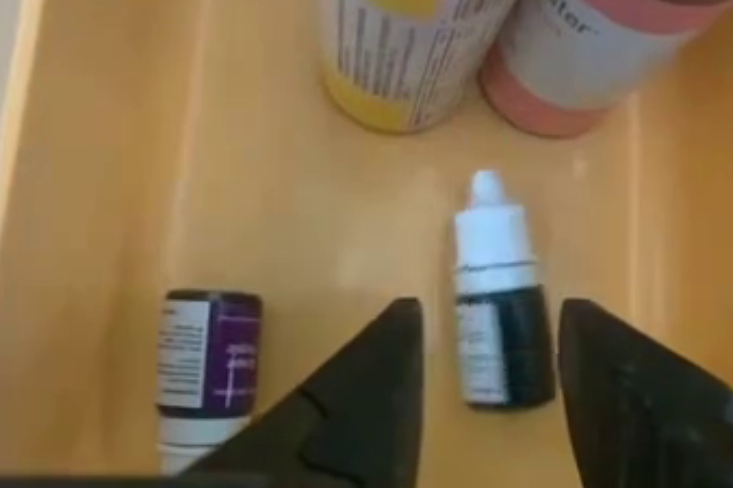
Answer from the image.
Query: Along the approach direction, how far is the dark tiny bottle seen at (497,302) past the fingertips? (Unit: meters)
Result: Approx. 0.029 m.
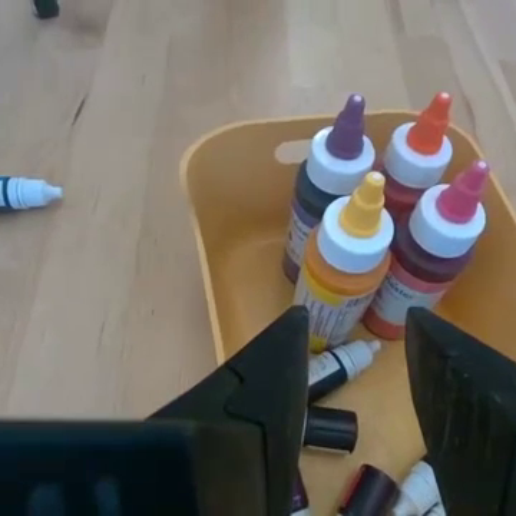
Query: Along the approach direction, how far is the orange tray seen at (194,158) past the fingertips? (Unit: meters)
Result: Approx. 0.106 m.
